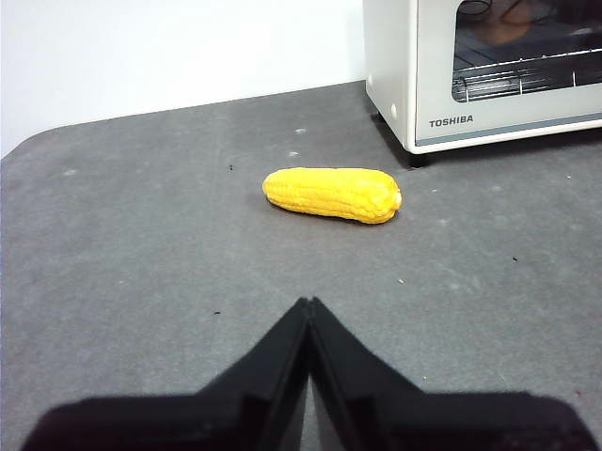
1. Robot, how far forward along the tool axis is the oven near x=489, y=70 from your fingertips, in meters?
0.295 meters
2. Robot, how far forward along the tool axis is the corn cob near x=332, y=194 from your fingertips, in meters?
0.241 meters
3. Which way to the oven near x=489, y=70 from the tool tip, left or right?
right
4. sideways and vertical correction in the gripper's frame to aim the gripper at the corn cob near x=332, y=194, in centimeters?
2.0 centimeters right, 2.9 centimeters down
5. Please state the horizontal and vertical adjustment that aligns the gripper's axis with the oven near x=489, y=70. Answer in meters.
0.158 meters right, 0.067 meters up
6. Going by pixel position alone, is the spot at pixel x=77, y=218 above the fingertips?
yes
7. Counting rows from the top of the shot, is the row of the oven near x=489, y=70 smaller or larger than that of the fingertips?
smaller
